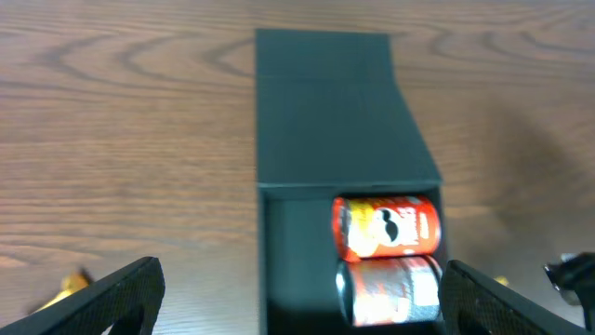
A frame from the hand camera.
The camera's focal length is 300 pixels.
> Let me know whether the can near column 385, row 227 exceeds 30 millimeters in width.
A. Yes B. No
A.
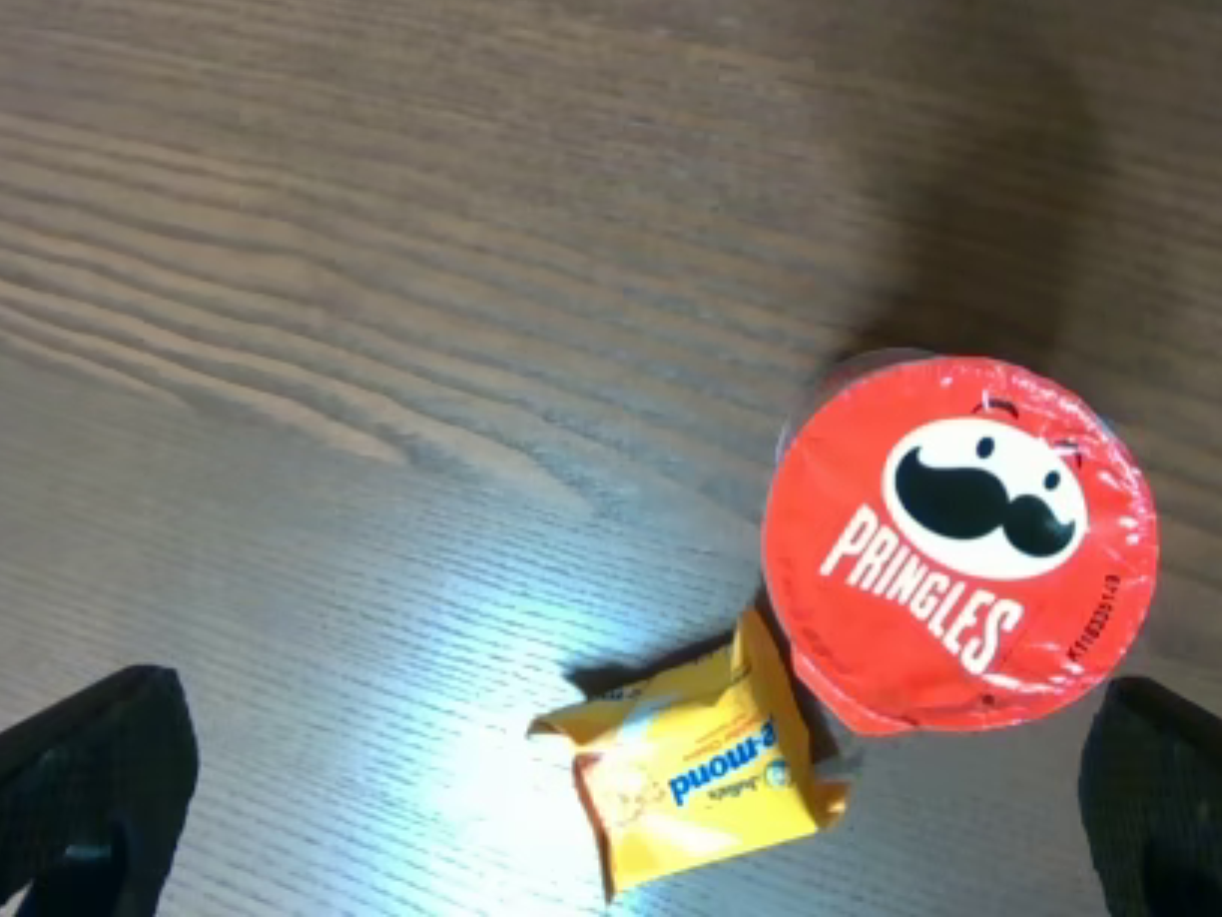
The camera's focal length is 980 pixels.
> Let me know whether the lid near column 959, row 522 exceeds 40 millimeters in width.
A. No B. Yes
B.
